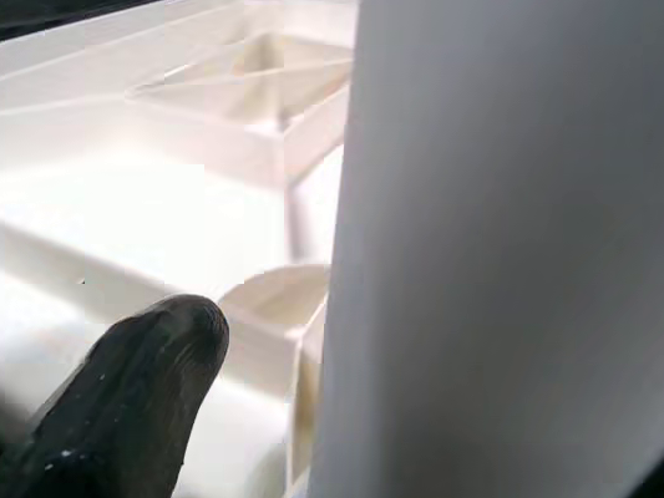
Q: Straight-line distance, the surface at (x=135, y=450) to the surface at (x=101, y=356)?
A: 1.4 cm
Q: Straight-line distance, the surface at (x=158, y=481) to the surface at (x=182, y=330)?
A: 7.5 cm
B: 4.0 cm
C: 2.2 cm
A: C
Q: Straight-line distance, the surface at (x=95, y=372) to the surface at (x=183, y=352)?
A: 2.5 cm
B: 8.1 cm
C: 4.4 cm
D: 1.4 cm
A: D
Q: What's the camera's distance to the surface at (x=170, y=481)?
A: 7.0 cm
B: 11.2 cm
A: A
